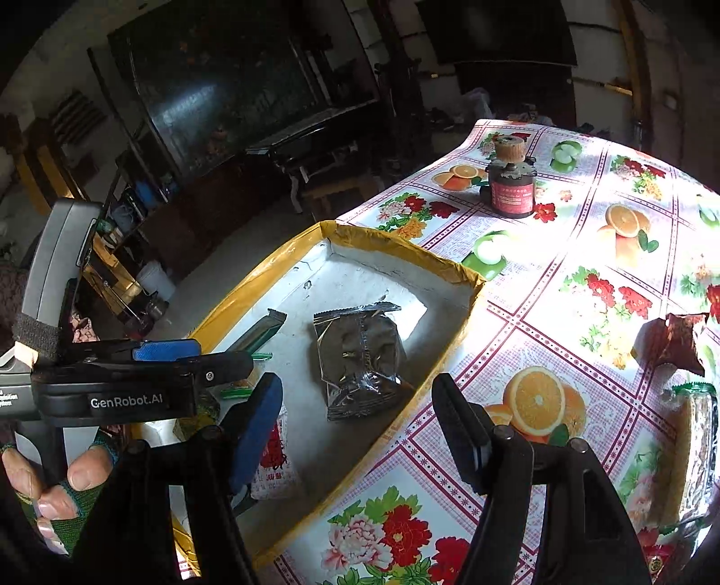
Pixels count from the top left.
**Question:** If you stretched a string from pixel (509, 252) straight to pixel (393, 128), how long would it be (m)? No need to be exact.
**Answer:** 1.38 m

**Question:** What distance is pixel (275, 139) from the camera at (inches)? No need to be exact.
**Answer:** 58 in

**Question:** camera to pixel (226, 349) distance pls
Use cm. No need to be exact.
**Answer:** 25 cm

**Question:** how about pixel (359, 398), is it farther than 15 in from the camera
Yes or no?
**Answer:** No

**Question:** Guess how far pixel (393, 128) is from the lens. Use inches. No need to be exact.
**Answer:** 50 in

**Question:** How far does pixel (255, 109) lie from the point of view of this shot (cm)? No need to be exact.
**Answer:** 224 cm

